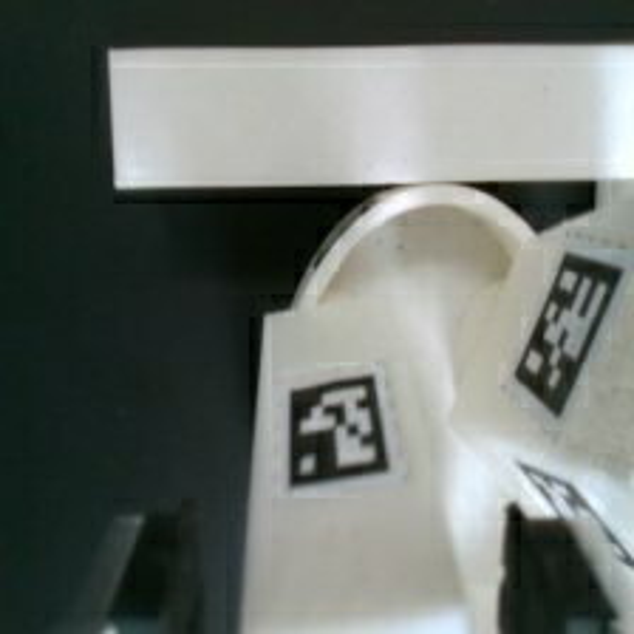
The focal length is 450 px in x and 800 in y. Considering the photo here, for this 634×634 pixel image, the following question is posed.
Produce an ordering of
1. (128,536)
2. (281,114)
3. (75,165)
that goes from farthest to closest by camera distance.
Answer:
(75,165) → (281,114) → (128,536)

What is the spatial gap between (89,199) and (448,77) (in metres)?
0.12

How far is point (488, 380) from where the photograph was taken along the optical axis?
0.12 metres

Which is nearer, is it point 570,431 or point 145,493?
point 570,431

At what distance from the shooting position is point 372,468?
0.09 metres

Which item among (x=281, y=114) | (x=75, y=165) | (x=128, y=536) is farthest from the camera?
(x=75, y=165)

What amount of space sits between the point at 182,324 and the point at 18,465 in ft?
0.21

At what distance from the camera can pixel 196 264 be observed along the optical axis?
0.15 metres

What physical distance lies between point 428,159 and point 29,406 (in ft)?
0.46

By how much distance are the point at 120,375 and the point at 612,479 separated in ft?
0.47

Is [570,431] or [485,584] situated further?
[485,584]

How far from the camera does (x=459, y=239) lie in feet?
0.46

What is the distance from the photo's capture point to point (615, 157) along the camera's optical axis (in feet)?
0.41

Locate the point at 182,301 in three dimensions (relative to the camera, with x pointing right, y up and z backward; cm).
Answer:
(-4.8, 0.2, -15.3)

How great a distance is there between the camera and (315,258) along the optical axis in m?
0.15

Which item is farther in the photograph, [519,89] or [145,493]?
[145,493]

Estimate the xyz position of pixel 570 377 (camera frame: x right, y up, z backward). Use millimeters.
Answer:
(51, -8, -91)

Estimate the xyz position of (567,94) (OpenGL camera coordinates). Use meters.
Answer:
(0.066, 0.033, -0.121)

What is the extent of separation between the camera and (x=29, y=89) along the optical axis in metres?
0.14

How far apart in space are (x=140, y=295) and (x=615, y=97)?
5.84 inches

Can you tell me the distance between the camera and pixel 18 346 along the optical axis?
0.15 m

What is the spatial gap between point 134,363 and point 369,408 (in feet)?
0.32

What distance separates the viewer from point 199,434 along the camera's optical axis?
0.16 m
